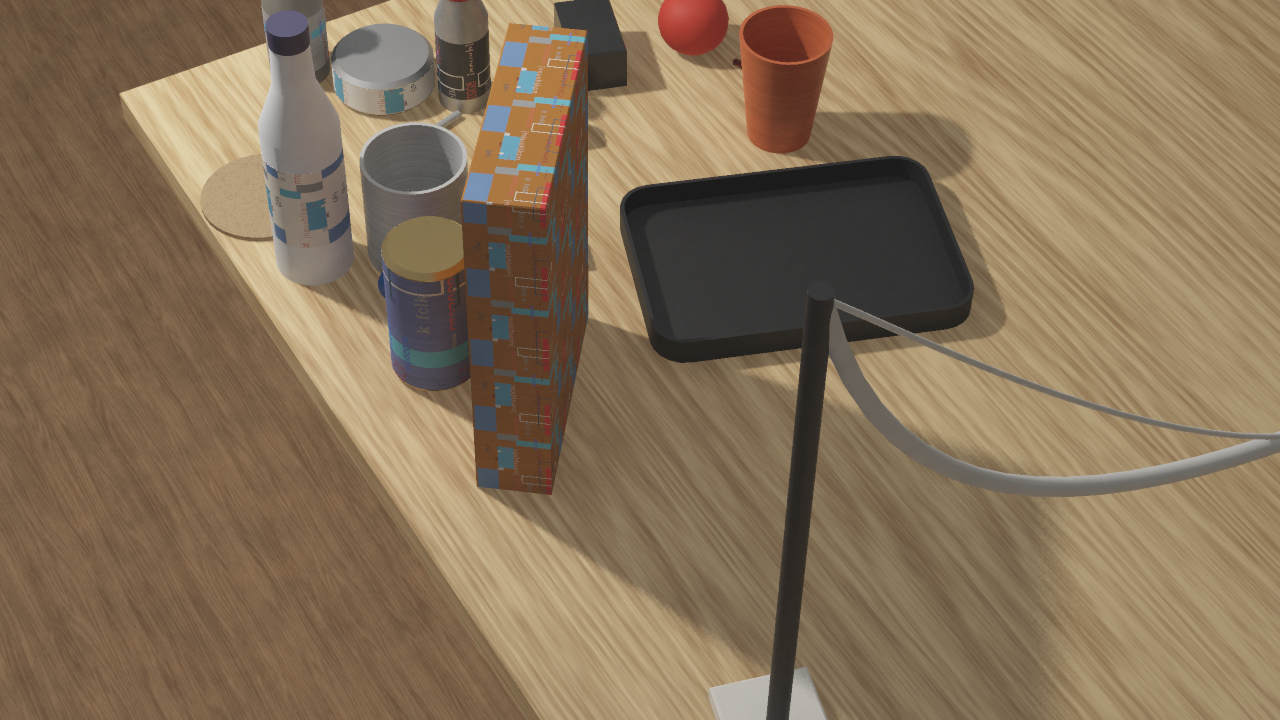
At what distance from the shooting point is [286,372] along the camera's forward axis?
2.921 m

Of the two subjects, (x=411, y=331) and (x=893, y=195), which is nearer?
(x=411, y=331)

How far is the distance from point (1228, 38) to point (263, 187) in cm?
83.6

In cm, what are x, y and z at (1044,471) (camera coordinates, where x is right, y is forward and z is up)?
(29.0, 166.2, -8.0)

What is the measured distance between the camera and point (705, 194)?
1.846 meters

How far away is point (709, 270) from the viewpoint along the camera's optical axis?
1793 mm

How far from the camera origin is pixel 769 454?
166.9 cm

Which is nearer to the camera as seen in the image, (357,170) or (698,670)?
(698,670)

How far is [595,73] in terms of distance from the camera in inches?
75.89

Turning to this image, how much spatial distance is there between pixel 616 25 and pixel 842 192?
0.247 meters

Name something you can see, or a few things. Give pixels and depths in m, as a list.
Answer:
- can (383,69): 1.902 m
- block (600,40): 1.925 m

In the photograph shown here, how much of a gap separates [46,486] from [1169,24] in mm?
1476

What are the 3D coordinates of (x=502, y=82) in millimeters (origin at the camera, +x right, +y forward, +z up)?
(-90, 1520, 182)

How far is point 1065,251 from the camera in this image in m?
1.818

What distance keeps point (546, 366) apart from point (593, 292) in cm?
24.5

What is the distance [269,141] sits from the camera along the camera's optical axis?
1.682 metres

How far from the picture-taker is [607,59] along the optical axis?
6.297 ft

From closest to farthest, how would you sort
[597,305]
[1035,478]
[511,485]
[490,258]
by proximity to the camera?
1. [1035,478]
2. [490,258]
3. [511,485]
4. [597,305]
